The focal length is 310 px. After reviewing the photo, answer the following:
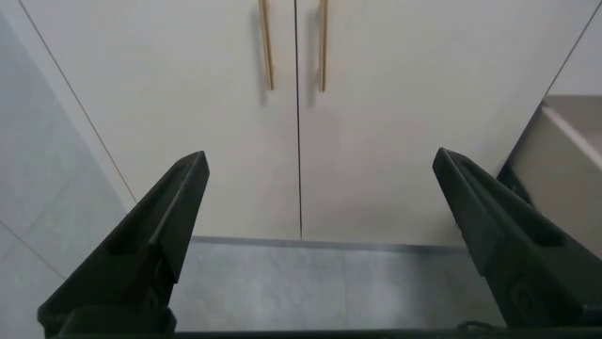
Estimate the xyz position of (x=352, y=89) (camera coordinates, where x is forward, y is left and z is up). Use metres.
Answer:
(0.506, -0.089, 0.139)

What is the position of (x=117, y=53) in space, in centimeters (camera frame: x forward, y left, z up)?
(48.9, 29.3, 19.5)

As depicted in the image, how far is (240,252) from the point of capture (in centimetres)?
94.5

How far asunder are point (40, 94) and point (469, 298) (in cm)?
105.7

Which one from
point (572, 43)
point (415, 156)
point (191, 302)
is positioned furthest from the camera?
point (191, 302)

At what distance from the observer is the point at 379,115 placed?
53.6 centimetres

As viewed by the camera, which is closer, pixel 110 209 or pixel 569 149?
pixel 569 149

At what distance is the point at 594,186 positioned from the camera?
42.5cm

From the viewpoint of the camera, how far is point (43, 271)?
1.789ft

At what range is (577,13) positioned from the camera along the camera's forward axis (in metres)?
0.41

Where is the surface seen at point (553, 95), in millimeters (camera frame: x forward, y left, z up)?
(489, -417, 128)

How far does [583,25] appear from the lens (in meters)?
0.42

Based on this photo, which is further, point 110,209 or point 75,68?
point 110,209

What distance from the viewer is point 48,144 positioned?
0.54 m

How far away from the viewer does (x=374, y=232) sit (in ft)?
2.57

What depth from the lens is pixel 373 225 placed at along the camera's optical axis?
2.499 ft

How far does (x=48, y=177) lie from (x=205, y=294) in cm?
48.4

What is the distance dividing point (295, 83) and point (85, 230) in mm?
537

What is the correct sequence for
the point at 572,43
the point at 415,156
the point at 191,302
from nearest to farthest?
the point at 572,43
the point at 415,156
the point at 191,302

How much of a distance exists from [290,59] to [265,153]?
0.20m

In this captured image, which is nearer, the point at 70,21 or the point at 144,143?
the point at 70,21

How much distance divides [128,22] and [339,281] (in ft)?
2.51

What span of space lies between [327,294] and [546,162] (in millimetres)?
588
